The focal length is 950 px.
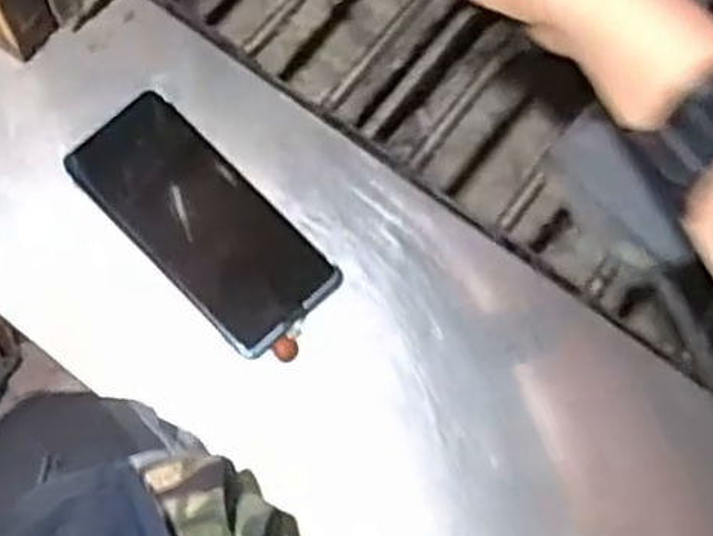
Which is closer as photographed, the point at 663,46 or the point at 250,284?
the point at 663,46

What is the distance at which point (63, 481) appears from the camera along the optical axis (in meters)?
0.414

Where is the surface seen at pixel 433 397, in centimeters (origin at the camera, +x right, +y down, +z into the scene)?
(4.2, 7.1, 52.5)

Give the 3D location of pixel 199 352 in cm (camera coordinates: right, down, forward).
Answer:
(-8.7, 4.7, 51.9)

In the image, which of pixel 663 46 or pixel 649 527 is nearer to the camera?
pixel 663 46

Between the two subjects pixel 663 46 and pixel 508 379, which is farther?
pixel 508 379

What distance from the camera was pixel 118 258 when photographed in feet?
1.724

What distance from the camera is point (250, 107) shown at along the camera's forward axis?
1.870 ft

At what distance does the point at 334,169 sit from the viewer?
564 mm

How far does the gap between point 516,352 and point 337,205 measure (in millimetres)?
131

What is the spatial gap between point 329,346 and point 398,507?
0.094 metres

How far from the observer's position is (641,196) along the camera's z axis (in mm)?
402

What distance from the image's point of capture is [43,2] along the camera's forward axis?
53.2 cm

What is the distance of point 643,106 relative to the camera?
41.8 cm

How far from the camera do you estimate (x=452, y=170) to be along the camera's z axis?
28.39 inches

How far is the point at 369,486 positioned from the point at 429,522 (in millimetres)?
36

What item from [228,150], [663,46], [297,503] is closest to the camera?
[663,46]

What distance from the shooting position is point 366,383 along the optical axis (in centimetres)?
52.0

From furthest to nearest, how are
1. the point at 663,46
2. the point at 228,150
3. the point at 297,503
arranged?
the point at 228,150
the point at 297,503
the point at 663,46

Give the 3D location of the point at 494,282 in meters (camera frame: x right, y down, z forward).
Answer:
(0.077, 0.008, 0.547)

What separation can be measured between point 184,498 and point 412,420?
0.480 ft

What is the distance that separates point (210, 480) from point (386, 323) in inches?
5.73

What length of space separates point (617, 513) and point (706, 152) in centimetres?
21.7
